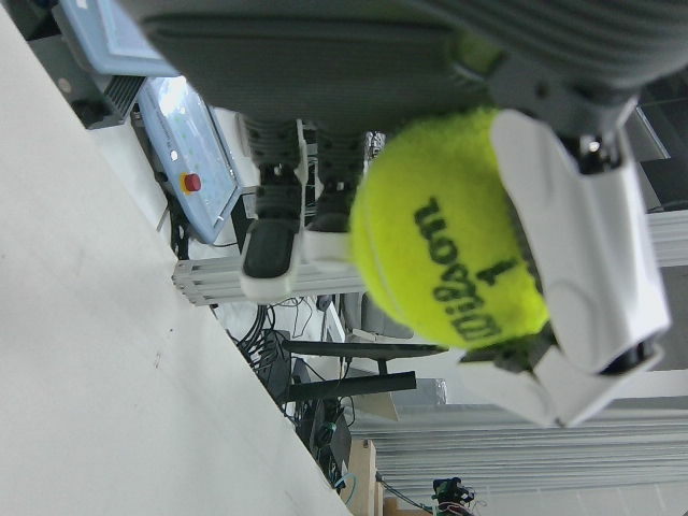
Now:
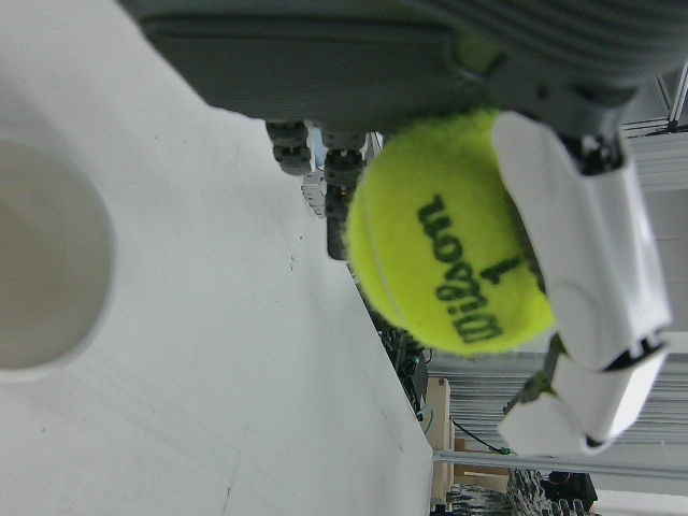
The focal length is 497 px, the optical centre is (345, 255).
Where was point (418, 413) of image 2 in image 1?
[338, 482]
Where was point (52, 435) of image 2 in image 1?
out of view
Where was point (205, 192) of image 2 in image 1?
[31, 307]
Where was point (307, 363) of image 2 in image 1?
[180, 465]
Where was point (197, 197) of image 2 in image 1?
[18, 314]
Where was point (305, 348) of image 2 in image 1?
[176, 449]
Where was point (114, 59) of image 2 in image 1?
out of view
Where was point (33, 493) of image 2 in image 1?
out of view
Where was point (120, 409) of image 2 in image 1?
out of view
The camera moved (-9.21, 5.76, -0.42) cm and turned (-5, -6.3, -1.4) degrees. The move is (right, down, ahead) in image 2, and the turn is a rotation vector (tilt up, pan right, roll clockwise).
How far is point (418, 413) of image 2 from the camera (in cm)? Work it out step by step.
Same point in image 1: (338, 482)
Lens distortion: small
With the camera's turn undone = (338, 482) rotated by (5, 6.3, 1.4) degrees = (387, 433)
Parallax in x = 387 − 418 = -31 px
Pixels from centre = 387 − 345 = 42 px
Depth = (focal length × move right − pixels from centre × move ahead) / parallax = (497 × (-9.21) − 42 × (-0.42)) / (-31) = (-4577.37 − (-17.64)) / (-31) = -4559.73 / (-31) = 147.1 cm
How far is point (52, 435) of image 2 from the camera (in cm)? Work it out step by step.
Same point in image 1: out of view, so can't triangulate
Depth by eye ≈ 29.6 cm
